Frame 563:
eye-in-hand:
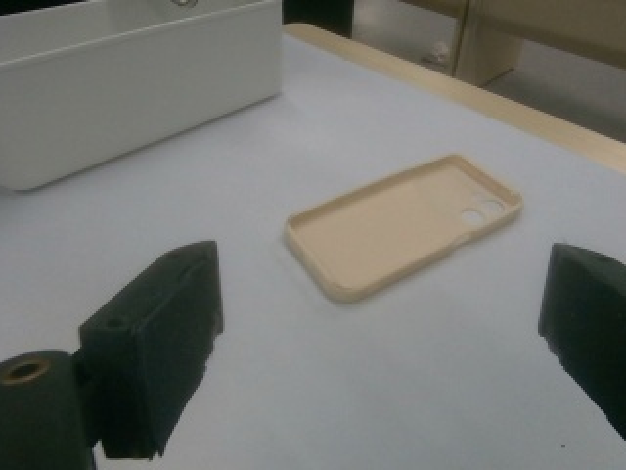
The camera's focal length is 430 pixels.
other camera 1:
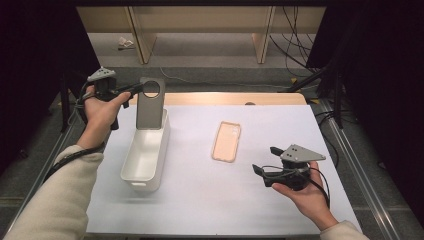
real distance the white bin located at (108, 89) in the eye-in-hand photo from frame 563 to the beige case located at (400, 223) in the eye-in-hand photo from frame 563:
24.1 cm
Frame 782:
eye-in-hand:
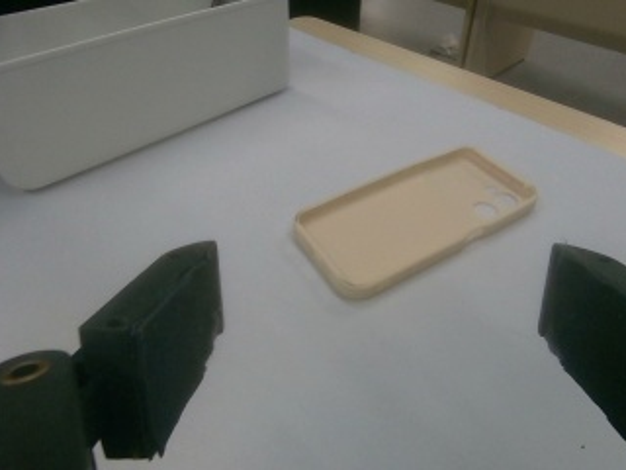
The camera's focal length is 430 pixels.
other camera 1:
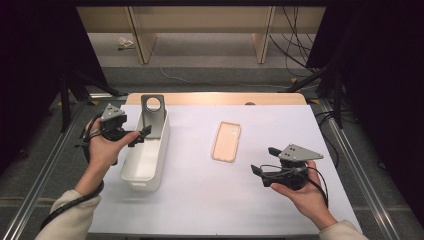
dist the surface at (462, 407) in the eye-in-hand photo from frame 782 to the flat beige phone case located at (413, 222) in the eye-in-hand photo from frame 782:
13.1 cm
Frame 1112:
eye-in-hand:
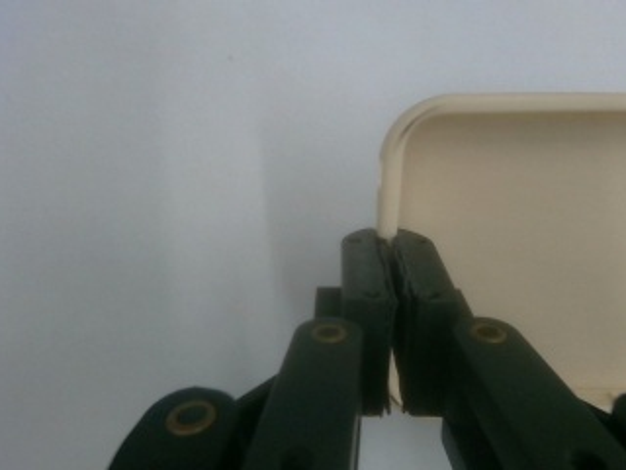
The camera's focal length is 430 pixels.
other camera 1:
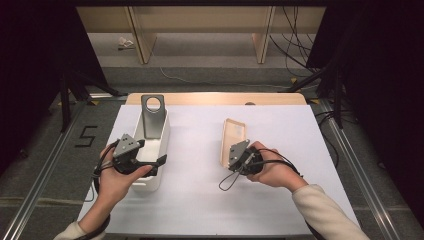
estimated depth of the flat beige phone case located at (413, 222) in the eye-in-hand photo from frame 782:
29.3 cm
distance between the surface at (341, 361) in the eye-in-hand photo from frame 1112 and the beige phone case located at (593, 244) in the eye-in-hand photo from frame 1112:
6.7 cm
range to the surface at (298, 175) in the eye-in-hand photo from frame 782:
33.8 cm
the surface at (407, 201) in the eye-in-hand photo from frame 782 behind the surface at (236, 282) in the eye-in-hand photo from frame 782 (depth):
4.5 cm
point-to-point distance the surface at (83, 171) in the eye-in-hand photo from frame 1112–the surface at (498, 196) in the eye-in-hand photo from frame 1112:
13.8 cm
